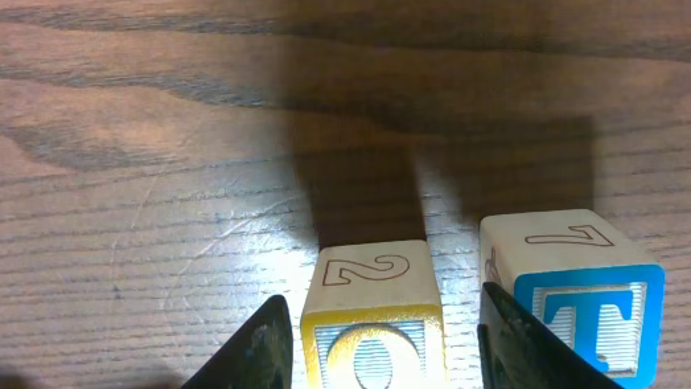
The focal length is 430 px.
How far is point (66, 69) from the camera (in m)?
0.104
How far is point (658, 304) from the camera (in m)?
0.085
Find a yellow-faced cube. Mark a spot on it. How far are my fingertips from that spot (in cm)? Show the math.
Where the fingertips would meet: at (373, 329), depth ~ 9.5 cm
Yellow-faced cube: at (373, 310), depth ~ 8.4 cm
Ahead = object depth - fingertip depth = 8.4 - 9.5 = -1.1 cm
Right of the fingertips ~ 0.0 cm
Down from the fingertips ~ -0.8 cm
Distance = sqrt(ahead**2 + right**2 + down**2) = sqrt((-1.1)**2 + 0.0**2 + (-0.8)**2) = 1.4 cm
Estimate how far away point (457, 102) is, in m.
0.105
